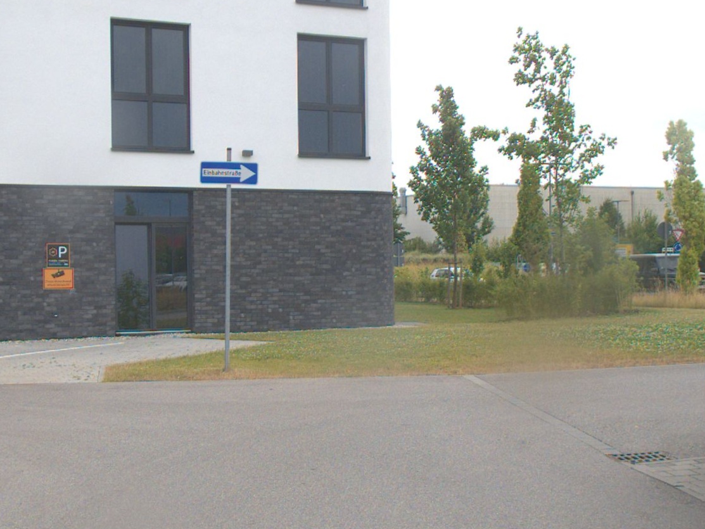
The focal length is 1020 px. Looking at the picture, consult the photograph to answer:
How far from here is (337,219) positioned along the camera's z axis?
2249 centimetres

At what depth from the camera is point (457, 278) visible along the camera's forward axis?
3244 cm

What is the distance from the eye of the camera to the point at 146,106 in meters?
20.9

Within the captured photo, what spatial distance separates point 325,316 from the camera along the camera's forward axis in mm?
22345

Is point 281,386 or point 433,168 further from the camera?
point 433,168

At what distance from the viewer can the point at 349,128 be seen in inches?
909

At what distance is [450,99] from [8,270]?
17351 mm

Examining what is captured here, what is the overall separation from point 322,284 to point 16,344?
6.86 meters

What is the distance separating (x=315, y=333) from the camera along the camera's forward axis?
67.3ft

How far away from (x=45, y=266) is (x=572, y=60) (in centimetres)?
1389

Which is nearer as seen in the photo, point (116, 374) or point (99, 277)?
point (116, 374)

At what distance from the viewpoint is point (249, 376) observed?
13.4 meters

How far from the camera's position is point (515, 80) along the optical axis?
26210 millimetres

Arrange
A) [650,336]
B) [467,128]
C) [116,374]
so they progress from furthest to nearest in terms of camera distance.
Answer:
[467,128], [650,336], [116,374]

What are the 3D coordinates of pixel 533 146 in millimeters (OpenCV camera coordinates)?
(4410, -2774, 25569)

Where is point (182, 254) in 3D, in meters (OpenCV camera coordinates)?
(-3.57, -0.20, 21.33)

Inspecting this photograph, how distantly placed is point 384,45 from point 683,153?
1641 centimetres

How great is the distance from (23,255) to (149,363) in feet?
18.3

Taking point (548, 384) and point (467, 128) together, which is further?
point (467, 128)

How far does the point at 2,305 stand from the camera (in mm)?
19208

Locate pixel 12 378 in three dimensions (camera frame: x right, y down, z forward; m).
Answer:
(-4.52, 1.45, 13.31)

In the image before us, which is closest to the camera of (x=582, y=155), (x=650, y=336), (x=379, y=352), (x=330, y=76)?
(x=379, y=352)

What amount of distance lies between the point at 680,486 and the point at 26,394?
730 centimetres
